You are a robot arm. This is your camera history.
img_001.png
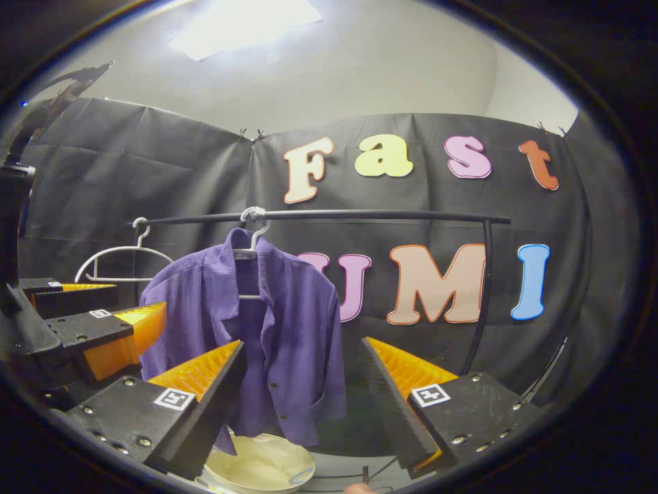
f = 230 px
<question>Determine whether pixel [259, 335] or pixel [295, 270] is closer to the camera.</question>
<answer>Pixel [259, 335]</answer>
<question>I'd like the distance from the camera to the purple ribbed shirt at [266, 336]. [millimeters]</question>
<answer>368 millimeters</answer>
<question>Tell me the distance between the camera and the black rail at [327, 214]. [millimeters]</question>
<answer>397 millimeters</answer>
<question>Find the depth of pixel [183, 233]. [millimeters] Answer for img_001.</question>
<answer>733 millimeters</answer>
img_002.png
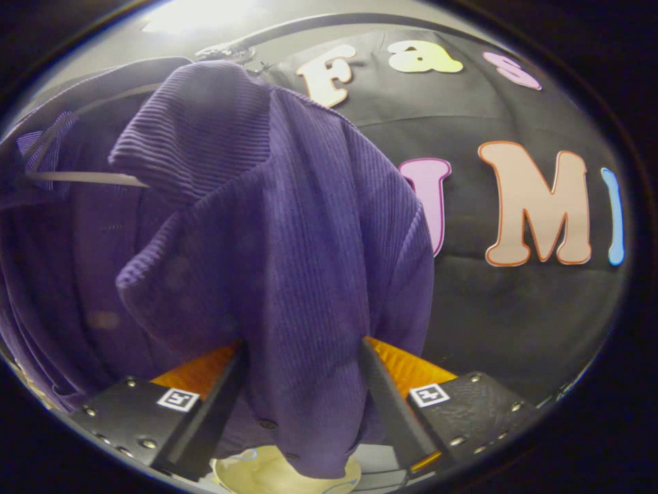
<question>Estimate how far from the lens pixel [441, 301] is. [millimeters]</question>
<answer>445 millimeters</answer>
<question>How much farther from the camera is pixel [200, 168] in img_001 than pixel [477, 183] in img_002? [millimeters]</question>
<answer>481 millimeters</answer>
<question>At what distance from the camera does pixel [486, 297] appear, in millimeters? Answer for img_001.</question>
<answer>378 millimeters</answer>
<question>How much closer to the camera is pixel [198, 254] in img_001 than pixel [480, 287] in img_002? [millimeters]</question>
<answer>58 millimeters</answer>
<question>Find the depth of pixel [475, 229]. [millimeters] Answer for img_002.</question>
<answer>387 millimeters</answer>
